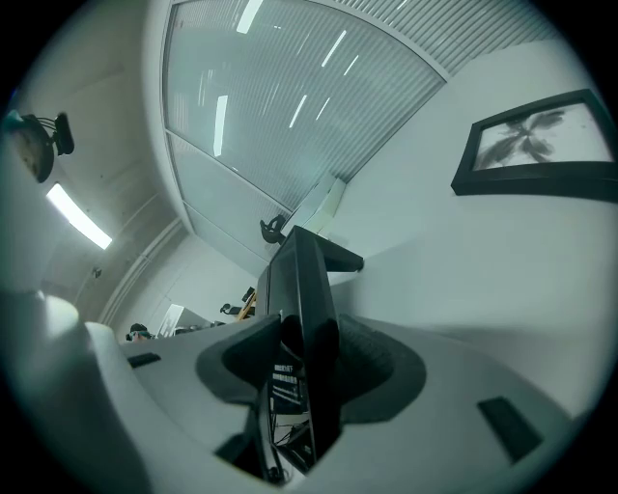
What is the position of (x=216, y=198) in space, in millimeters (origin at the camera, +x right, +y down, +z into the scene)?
(-935, -488, 1315)

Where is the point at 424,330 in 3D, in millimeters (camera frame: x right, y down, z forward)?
(78, 57, 75)

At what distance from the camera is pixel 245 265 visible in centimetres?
249.8

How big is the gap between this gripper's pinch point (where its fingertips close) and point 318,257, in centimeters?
4.9

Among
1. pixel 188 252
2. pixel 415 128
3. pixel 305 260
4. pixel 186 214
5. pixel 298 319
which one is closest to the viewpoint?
pixel 298 319

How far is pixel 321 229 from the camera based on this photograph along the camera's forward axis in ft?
1.830

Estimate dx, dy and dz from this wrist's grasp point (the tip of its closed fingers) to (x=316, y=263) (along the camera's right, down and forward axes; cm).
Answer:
(1.4, -3.8, 1.2)

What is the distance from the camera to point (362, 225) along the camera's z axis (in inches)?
10.52

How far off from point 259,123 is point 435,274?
0.936m

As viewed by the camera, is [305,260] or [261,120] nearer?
[305,260]

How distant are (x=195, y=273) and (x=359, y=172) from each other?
311.7 cm

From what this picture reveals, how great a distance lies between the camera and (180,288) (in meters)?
2.160

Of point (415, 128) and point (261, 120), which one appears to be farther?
point (261, 120)

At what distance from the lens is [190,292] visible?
2229 millimetres

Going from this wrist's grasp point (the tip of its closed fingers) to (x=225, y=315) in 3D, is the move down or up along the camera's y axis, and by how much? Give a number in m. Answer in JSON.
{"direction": "down", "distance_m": 1.239}

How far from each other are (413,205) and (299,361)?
0.205 meters

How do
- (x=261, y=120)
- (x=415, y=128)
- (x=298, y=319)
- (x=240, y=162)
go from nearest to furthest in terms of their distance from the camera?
(x=298, y=319), (x=415, y=128), (x=261, y=120), (x=240, y=162)

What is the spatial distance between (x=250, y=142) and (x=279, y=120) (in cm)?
25.1

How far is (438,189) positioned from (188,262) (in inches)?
133.24

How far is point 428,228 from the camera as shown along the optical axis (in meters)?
0.122

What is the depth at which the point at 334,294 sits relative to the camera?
20.9cm

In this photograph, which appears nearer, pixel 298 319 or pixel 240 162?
pixel 298 319

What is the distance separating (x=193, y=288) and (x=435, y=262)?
3.237m

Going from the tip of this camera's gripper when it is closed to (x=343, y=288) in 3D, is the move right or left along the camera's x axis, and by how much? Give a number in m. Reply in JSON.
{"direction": "right", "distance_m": 0.057}

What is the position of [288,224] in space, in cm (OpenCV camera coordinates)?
(-8.7, -9.4, 62.6)

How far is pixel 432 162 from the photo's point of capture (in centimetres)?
16.2

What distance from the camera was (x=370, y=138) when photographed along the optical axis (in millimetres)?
510
